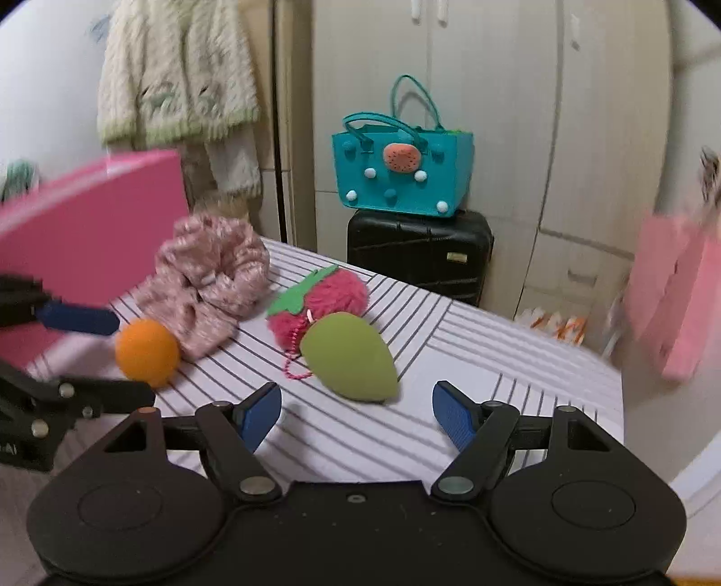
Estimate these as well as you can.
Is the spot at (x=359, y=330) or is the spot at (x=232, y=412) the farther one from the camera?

Of the spot at (x=359, y=330) and the spot at (x=232, y=412), the one with the larger depth is the spot at (x=359, y=330).

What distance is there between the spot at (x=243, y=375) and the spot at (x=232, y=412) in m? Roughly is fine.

Taking depth into account, the spot at (x=243, y=375) and the spot at (x=232, y=412) are 0.10 m apart.

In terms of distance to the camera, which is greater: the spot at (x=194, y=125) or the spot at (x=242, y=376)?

For the spot at (x=194, y=125) versus the spot at (x=242, y=376), the deeper object is the spot at (x=194, y=125).

